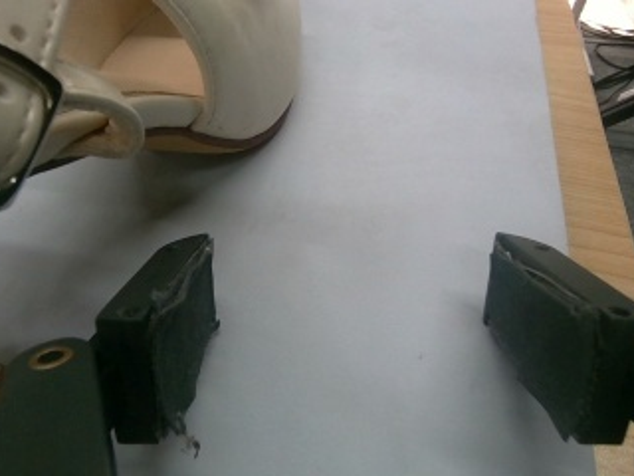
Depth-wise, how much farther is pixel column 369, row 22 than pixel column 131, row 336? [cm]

14.6

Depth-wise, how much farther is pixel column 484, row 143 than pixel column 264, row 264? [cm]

3.3

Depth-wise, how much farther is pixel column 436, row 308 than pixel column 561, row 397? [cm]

4.1

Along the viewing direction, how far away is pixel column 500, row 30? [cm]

20.3

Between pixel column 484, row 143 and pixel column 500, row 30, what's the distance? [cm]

8.6

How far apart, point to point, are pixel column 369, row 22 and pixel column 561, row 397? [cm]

18.8

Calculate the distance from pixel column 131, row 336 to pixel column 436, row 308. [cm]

7.7

